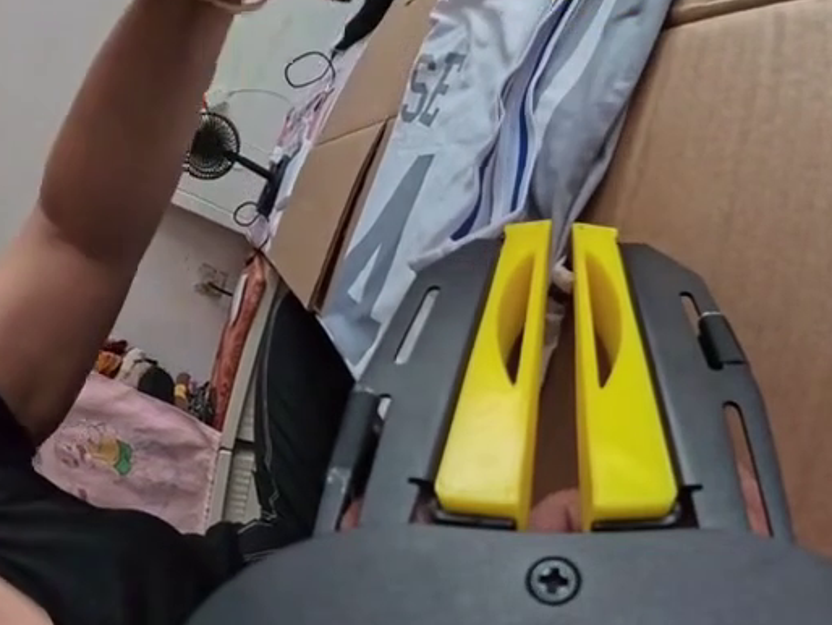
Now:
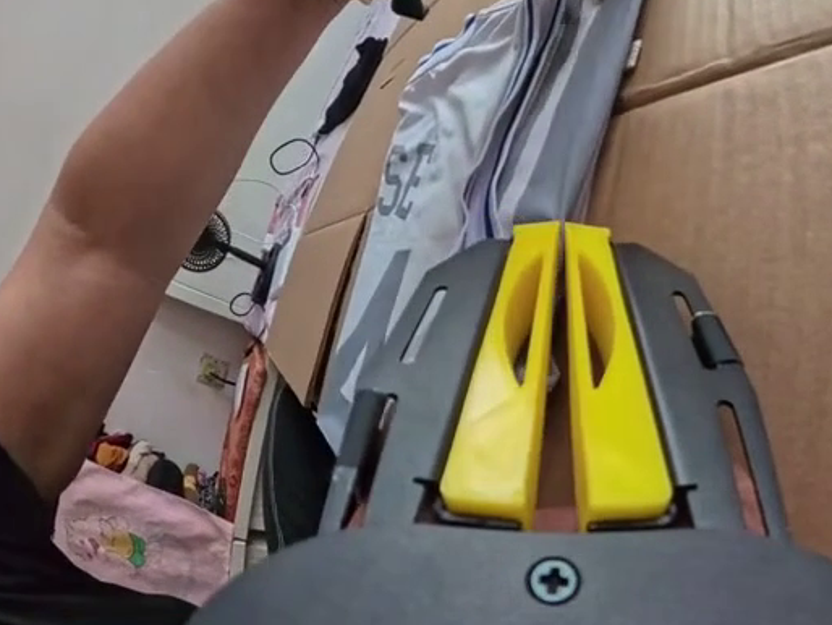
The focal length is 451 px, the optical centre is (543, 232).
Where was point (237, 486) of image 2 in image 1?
[227, 394]
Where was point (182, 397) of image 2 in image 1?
[178, 305]
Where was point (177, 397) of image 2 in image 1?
[174, 305]
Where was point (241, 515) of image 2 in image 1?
[230, 424]
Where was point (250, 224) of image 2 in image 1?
[259, 134]
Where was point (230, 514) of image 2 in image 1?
[219, 422]
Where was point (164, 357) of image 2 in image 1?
[164, 265]
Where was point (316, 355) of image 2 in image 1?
[322, 261]
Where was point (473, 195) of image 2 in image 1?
[510, 96]
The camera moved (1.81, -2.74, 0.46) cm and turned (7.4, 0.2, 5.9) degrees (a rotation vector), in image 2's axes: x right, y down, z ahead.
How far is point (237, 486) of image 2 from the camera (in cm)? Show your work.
In image 1: (227, 394)
Lens distortion: too large to triangulate
Depth by eye ≈ 117.3 cm
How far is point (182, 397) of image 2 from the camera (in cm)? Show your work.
In image 1: (178, 305)
Lens distortion: too large to triangulate
Depth by eye ≈ 151.3 cm
